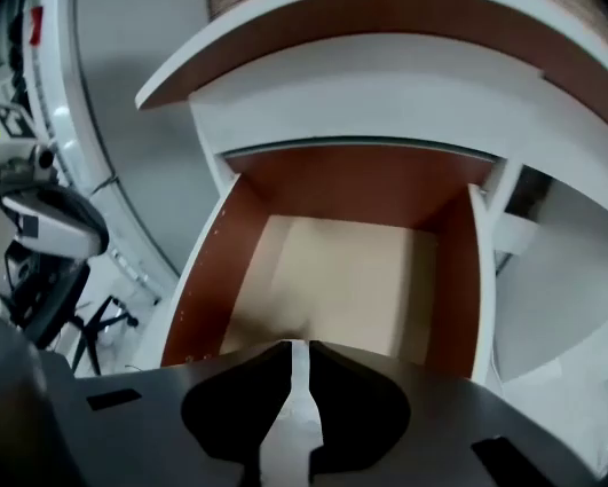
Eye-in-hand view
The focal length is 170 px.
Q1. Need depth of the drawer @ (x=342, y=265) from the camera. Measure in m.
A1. Somewhere near 0.228 m.

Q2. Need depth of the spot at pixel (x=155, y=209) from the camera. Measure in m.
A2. Somewhere near 0.416 m.

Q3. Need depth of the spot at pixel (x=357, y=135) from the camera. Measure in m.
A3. Somewhere near 0.137 m.

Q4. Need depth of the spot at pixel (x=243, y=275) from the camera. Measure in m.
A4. Somewhere near 0.259 m.

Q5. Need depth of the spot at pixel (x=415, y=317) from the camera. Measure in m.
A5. Somewhere near 0.172 m.

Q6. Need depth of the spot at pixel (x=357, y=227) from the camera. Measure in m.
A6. Somewhere near 0.246 m.

